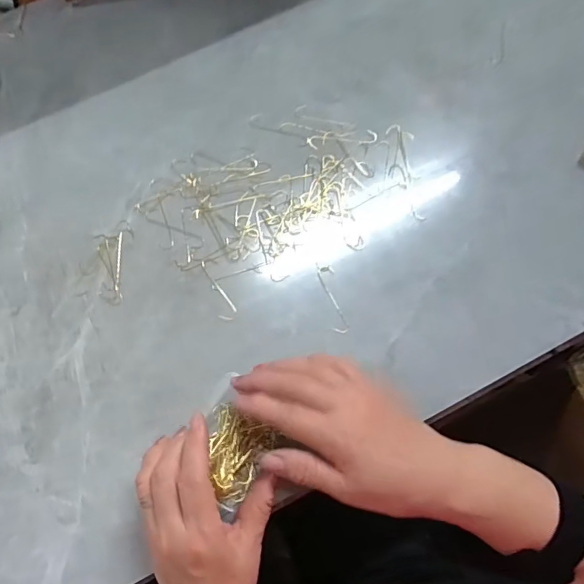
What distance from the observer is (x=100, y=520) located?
0.32 m

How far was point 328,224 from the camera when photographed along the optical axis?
463mm

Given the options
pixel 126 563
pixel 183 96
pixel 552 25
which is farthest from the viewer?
pixel 552 25

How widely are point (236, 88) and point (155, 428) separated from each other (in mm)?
357

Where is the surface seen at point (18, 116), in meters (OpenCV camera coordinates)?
(-0.290, -0.180, 0.494)

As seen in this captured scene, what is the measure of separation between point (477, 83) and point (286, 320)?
1.103ft

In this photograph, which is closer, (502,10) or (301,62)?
(301,62)

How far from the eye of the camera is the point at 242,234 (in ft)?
1.47

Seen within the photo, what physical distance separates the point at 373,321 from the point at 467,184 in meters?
0.16

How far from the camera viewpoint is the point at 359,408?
32.6 centimetres

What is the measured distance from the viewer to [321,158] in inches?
19.65

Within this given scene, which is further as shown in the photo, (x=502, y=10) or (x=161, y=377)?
(x=502, y=10)

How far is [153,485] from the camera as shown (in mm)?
284

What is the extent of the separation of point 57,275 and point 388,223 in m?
0.30

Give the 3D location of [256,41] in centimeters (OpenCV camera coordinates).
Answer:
(-4.8, -26.2, 56.6)

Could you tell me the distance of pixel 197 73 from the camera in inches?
20.99

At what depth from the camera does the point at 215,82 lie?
1.734 feet

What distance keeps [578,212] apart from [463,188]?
104mm

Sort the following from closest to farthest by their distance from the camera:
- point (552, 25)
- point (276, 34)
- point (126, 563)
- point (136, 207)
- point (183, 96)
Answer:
point (126, 563), point (136, 207), point (183, 96), point (276, 34), point (552, 25)

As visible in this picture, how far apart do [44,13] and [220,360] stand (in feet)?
1.52

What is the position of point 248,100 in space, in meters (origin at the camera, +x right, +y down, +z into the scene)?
(-0.052, -0.187, 0.521)

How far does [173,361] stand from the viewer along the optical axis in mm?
383

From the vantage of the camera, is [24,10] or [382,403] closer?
[382,403]
